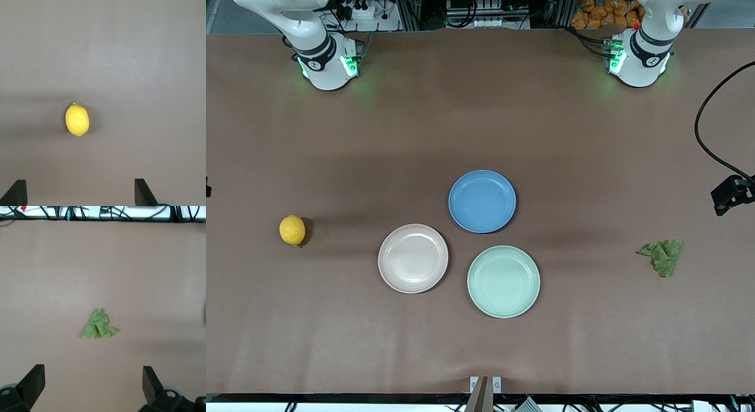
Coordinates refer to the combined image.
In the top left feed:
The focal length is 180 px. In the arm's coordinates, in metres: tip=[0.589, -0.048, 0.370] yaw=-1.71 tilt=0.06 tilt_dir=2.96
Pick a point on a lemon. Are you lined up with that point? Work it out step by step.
Lemon: pixel (77, 119)
Where the gripper would land: (88, 112)
Error right in the image: about -0.029 m
Error up in the image: about -0.011 m
Image right, in the arm's axes = (cos(yaw), sin(yaw)) = (cos(-1.71), sin(-1.71)) = (-0.139, -0.990)
Image up, in the arm's axes = (-sin(yaw), cos(yaw)) = (0.990, -0.139)
Move = error right * image right + error up * image up = -0.029 * (-0.139, -0.990) + (-0.011) * (0.990, -0.139) = (-0.007, 0.030) m
Target = tip + move = (0.589, -0.048) + (-0.007, 0.030) = (0.582, -0.018) m
Length of the move = sqrt((-0.007)^2 + 0.030^2) = 0.031 m
Lined up (within 0.02 m)? 0.031 >= 0.02, so no
